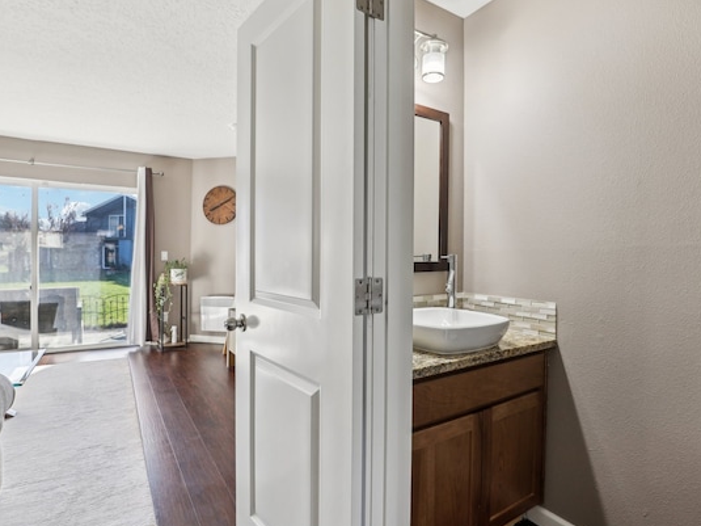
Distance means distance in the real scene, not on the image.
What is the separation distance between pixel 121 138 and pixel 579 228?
460cm

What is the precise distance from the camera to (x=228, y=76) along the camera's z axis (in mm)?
2907

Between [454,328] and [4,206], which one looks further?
[4,206]

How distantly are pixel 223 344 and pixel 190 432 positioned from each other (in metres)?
2.66

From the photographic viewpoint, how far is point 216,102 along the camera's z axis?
3.42m

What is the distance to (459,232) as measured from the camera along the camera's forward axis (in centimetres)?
208

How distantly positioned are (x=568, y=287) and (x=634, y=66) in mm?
838

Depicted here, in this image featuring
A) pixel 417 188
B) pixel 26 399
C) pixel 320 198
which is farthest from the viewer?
pixel 26 399

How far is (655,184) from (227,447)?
2.53 metres

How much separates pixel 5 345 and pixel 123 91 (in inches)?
134

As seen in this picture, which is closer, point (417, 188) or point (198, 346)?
point (417, 188)

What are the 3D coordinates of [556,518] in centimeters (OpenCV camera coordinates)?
(85, 105, 171)

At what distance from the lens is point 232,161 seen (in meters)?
5.40

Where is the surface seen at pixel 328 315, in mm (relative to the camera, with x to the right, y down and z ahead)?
(-54, 127, 1011)

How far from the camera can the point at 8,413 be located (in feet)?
9.61

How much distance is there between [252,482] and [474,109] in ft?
6.15

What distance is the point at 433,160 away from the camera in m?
1.99

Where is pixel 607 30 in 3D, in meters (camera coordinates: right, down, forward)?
(0.97, -0.87, 1.54)

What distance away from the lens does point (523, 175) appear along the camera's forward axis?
5.97 ft

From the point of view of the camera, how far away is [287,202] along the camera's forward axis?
3.92ft

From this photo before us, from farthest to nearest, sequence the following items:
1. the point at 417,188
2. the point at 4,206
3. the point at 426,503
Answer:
the point at 4,206, the point at 417,188, the point at 426,503

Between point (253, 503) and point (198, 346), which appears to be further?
point (198, 346)

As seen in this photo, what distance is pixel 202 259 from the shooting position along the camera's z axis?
555 centimetres
